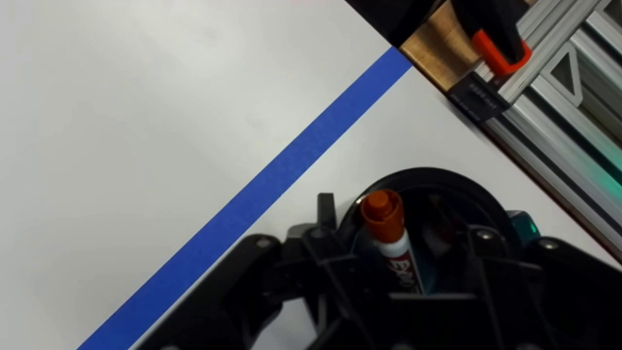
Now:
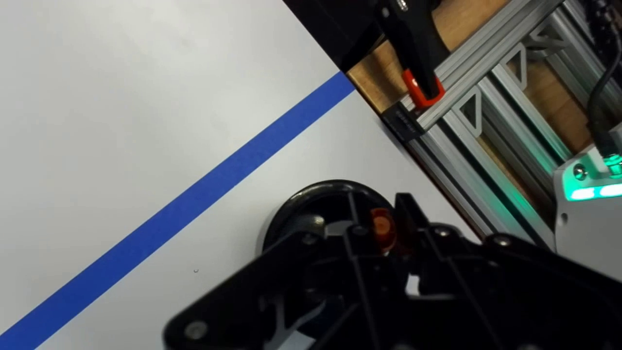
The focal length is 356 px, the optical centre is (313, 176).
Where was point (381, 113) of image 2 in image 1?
[446, 90]
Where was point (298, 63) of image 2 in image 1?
[342, 43]
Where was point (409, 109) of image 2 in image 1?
[487, 79]
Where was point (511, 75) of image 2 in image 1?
[612, 23]
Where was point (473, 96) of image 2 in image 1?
[566, 55]
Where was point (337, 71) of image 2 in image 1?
[388, 47]
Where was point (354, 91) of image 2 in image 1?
[411, 68]
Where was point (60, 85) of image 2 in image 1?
[80, 98]
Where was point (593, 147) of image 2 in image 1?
out of view
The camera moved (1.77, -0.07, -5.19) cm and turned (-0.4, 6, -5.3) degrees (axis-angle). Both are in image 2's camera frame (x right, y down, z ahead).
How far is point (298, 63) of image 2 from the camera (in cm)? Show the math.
In image 1: (342, 43)
Lens distortion: small
With the camera's turn undone = (342, 43) rotated by (0.4, -6, 5.3) degrees = (317, 42)
Parallax in y = 42 - 63 = -21 px
Pixels from centre = 42 - 176 = -134 px
Depth = (focal length * move down - pixels from centre * move ahead) / parallax = (356 * (-0.07) - (-134) * (-5.19)) / (-21) = (-24.92 - 695.46) / (-21) = -720.38 / (-21) = 34.3 cm
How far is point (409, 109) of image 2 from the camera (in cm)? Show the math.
In image 1: (487, 79)
Lens distortion: small
With the camera's turn undone = (487, 79) rotated by (0.4, -6, 5.3) degrees = (451, 95)
Parallax in x = 451 - 409 = 42 px
Pixels from centre = 451 - 313 = 138 px
Depth = (focal length * move right - pixels from centre * move ahead) / parallax = (356 * 1.77 - 138 * (-5.19)) / 42 = (630.12 - (-716.22)) / 42 = 1346.34 / 42 = 32.1 cm
